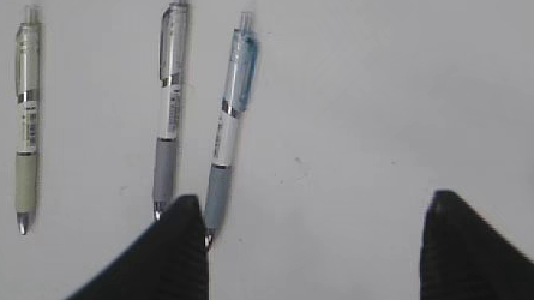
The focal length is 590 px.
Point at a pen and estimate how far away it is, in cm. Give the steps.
Pixel: (243, 60)
Endpoints: (212, 242), (250, 14)
Apparent span = sqrt((250 - 212)**2 + (242 - 14)**2) = 231 px
Real span ~ 14.5 cm
Distance = focal length * real span / apparent span = 590 * 14.5 / 231 = 37.0 cm
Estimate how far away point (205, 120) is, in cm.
36.9
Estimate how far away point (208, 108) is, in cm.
36.8
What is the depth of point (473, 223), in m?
0.102
